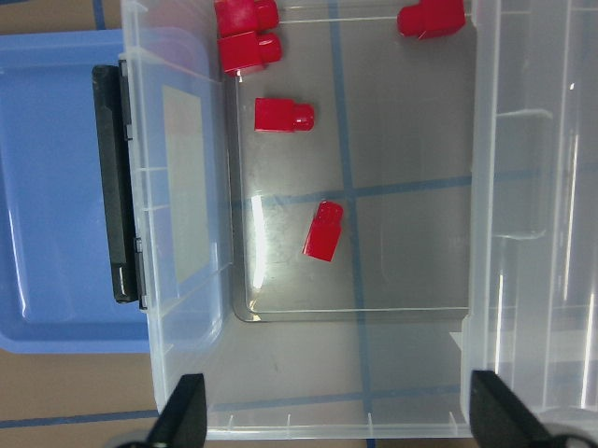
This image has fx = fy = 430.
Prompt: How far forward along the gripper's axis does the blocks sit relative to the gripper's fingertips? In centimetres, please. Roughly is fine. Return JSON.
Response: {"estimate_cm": 28}

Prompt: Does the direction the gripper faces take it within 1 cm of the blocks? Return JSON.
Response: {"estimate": false}

